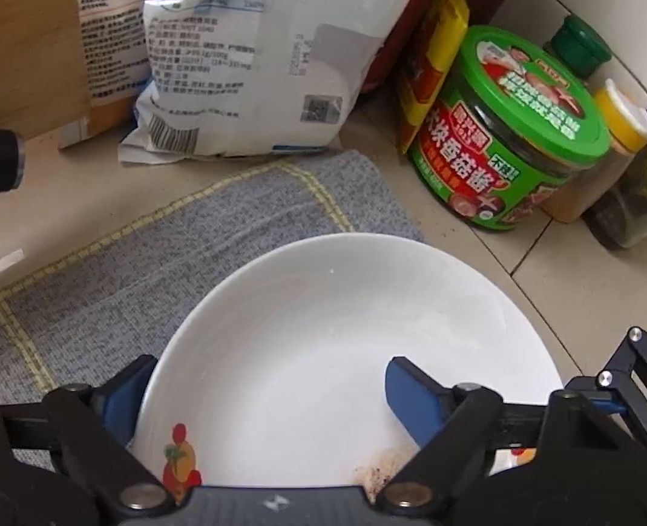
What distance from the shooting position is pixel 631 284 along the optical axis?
1.008 ft

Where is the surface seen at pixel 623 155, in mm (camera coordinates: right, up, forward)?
(198, 68, 242)

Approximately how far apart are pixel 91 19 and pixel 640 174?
344 mm

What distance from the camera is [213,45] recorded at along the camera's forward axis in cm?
15.7

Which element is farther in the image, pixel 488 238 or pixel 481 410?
pixel 488 238

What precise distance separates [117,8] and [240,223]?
109 millimetres

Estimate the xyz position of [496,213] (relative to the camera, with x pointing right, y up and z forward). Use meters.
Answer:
(0.099, 0.028, 0.243)

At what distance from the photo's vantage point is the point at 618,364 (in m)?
0.182

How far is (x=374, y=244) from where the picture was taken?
0.555 feet

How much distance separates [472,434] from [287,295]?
0.300 feet

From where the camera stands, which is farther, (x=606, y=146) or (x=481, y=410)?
(x=606, y=146)

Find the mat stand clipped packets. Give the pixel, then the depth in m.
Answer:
(269,32), 0.161 m

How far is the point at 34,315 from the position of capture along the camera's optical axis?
147 millimetres

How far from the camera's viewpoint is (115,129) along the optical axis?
0.200 m

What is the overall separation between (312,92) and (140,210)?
3.63 inches

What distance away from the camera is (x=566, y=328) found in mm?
252

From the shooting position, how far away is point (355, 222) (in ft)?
0.711

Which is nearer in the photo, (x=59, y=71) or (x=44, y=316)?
(x=59, y=71)

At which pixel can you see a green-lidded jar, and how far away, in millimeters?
[511, 135], 201 millimeters
